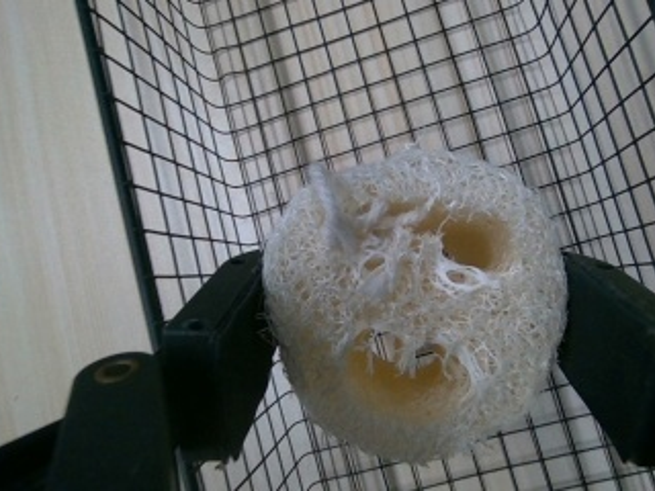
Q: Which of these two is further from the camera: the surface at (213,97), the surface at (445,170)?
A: The surface at (213,97)
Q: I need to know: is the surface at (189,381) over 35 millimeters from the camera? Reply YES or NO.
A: YES
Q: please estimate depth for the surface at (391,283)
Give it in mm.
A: ~76 millimeters
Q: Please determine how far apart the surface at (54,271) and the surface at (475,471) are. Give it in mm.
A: ~212 millimeters
